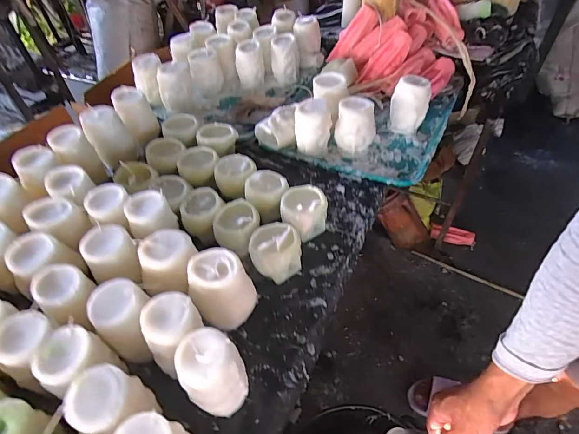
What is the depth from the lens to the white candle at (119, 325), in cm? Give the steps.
Edges: (126, 278), (126, 361)
Real size across the line of sight ~ 10.4 cm
Apparent size = 361 - 278 = 83 px
Focal length ~ 360 px
Depth = focal length * real size / apparent size = 360 * 10.4 / 83 = 45.1 cm
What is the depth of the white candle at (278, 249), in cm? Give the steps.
Edges: (276, 222), (276, 284)
Real size across the line of sight ~ 9.4 cm
Apparent size = 284 - 222 = 62 px
Depth = focal length * real size / apparent size = 360 * 9.4 / 62 = 54.6 cm
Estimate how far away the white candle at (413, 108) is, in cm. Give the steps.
Edges: (416, 75), (402, 134)
Real size across the line of sight ~ 12.4 cm
Apparent size = sqrt((416 - 402)**2 + (134 - 75)**2) = 61 px
Depth = focal length * real size / apparent size = 360 * 12.4 / 61 = 73.2 cm
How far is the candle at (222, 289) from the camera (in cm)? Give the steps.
Edges: (199, 252), (241, 325)
Real size across the line of sight ~ 11.2 cm
Apparent size = sqrt((241 - 199)**2 + (325 - 252)**2) = 84 px
Depth = focal length * real size / apparent size = 360 * 11.2 / 84 = 48.0 cm
